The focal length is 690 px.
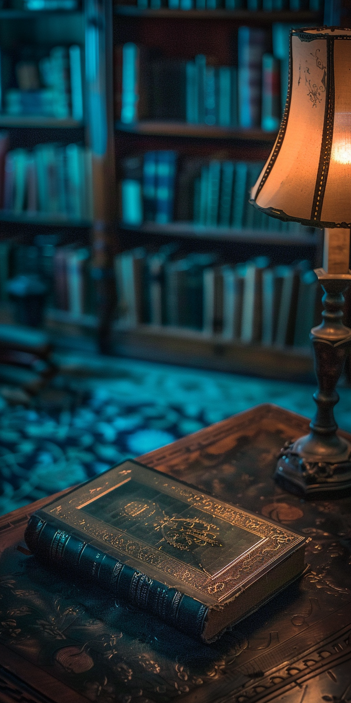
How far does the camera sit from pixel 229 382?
9.50 feet

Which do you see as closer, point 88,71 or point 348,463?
point 348,463

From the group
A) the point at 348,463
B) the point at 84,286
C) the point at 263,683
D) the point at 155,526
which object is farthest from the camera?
the point at 84,286

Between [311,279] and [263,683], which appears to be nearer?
[263,683]

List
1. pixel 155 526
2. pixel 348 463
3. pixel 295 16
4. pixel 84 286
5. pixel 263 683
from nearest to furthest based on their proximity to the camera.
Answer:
pixel 263 683 < pixel 155 526 < pixel 348 463 < pixel 295 16 < pixel 84 286

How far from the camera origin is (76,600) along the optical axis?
903 mm

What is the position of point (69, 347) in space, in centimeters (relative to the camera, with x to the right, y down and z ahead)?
(-49, -2, 318)

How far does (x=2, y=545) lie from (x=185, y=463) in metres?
0.37

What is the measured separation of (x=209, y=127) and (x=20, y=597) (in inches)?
86.6

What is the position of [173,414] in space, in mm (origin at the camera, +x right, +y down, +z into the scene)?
(-6, 240, 2631)

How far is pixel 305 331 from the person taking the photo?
2.79 m

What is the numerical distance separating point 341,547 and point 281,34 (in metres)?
2.17

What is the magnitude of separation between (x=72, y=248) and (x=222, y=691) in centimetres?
255

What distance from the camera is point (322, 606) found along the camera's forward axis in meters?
0.90

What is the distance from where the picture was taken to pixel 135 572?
87cm

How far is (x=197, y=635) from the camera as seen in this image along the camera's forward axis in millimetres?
819

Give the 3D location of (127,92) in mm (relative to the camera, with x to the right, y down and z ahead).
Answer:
(-192, -1038, 2764)

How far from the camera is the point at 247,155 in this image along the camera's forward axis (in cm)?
303

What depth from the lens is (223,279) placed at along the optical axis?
284 cm

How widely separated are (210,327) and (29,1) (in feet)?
5.07

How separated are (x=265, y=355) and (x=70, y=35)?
169 centimetres

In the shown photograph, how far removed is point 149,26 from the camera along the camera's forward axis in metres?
2.97
